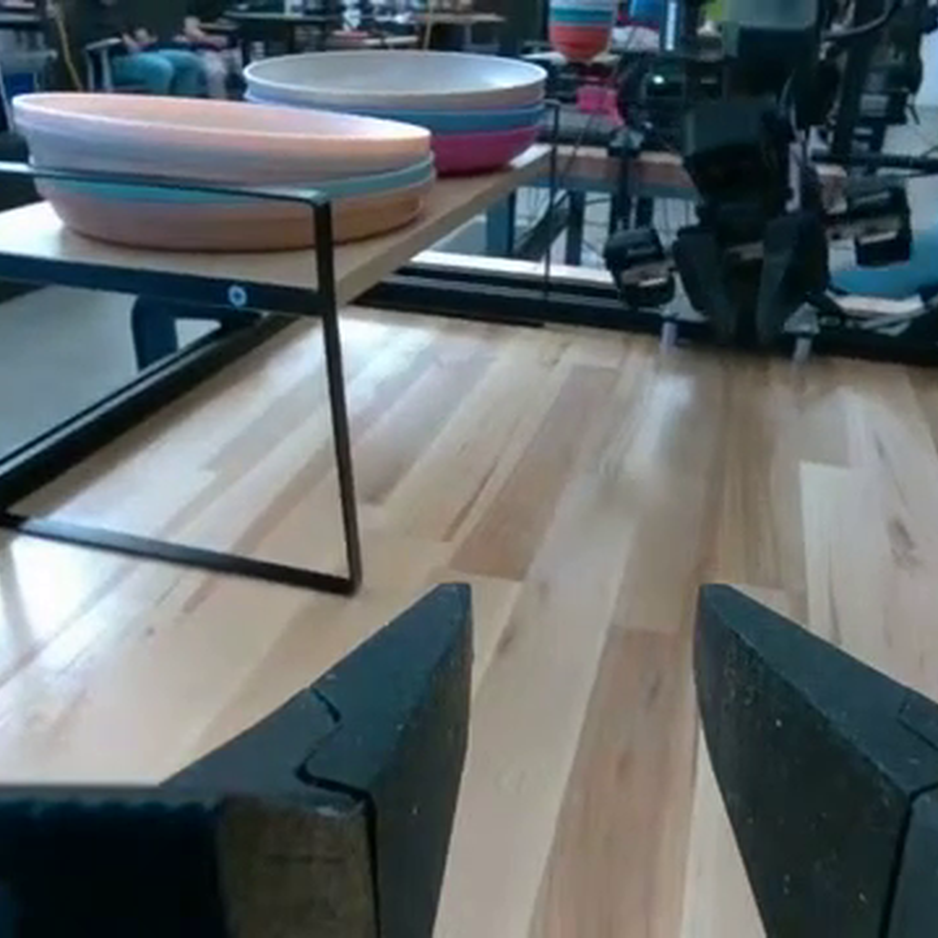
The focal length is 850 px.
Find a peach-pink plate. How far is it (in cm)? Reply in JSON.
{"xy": [220, 142], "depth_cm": 31.8}
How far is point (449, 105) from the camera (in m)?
0.486
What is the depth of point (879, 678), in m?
0.079
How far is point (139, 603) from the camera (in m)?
0.378
